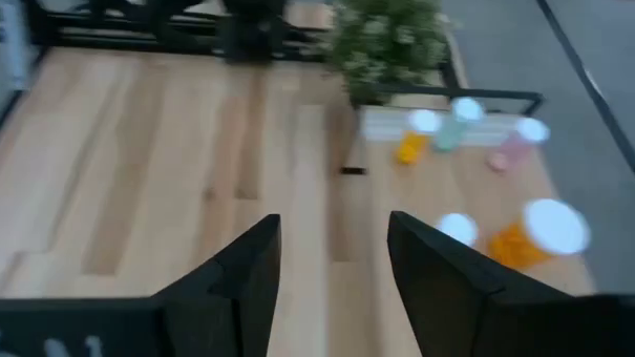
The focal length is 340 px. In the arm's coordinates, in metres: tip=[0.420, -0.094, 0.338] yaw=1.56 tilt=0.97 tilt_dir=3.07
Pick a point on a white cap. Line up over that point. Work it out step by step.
White cap: pixel (556, 227)
Going straight down, the gripper lands at: (286, 355)
Offset right in the picture ≈ 0.195 m
Offset up in the picture ≈ 0.064 m
Picture right, in the arm's axes = (cos(yaw), sin(yaw)) = (cos(1.56), sin(1.56)) = (0.011, 1.000)
Picture up, in the arm's axes = (-sin(yaw), cos(yaw)) = (-1.000, 0.011)
Move = offset right × picture right + offset up × picture up = 0.195 × (0.011, 1.000) + 0.064 × (-1.000, 0.011) = (-0.062, 0.196) m
Goal = tip + move = (0.420, -0.094) + (-0.062, 0.196) = (0.358, 0.102) m
Length of the move = √((-0.062)² + 0.196²) = 0.206 m
Lined up already (within 0.02 m)? 0.206 ≥ 0.02, so no
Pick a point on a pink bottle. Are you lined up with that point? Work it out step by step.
Pink bottle: pixel (528, 134)
Going straight down, the gripper lands at: (286, 355)
Offset right in the picture ≈ 0.214 m
Offset up in the picture ≈ 0.162 m
Picture right, in the arm's axes = (cos(yaw), sin(yaw)) = (cos(1.56), sin(1.56)) = (0.011, 1.000)
Picture up, in the arm's axes = (-sin(yaw), cos(yaw)) = (-1.000, 0.011)
Move = offset right × picture right + offset up × picture up = 0.214 × (0.011, 1.000) + 0.162 × (-1.000, 0.011) = (-0.160, 0.216) m
Goal = tip + move = (0.420, -0.094) + (-0.160, 0.216) = (0.260, 0.122) m
Length of the move = √((-0.160)² + 0.216²) = 0.269 m
Lined up (within 0.02 m)? 0.269 ≥ 0.02, so no
